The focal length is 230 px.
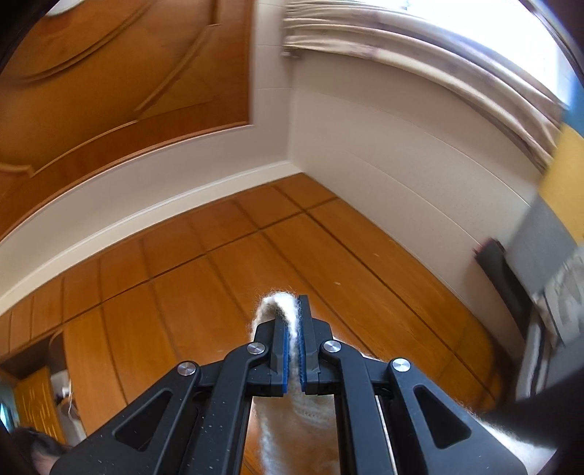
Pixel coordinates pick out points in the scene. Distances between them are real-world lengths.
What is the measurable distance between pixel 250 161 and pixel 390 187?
1.230 m

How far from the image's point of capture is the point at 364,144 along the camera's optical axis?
4.605 ft

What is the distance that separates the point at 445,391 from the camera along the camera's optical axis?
29.83 inches

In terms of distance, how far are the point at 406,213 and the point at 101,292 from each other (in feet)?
6.722

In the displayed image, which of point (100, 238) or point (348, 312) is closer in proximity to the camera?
point (348, 312)

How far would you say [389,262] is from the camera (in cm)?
136.2

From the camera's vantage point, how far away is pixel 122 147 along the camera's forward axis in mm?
1203

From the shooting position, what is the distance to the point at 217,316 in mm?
1039

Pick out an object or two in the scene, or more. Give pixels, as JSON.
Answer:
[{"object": "cream sweater", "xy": [291, 306]}, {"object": "wood-panel ceiling", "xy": [109, 91]}]

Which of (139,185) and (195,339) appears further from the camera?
(139,185)

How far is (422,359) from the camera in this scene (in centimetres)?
90.3

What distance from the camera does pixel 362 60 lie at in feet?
3.412

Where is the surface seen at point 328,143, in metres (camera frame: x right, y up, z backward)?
(0.328, 0.818, -1.687)

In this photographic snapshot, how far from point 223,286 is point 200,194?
91.9 centimetres

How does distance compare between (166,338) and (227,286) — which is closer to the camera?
(166,338)

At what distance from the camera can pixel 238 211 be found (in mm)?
1623

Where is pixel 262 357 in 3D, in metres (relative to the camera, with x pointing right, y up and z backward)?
(-0.009, -0.040, -0.072)

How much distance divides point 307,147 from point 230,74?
3.109 feet
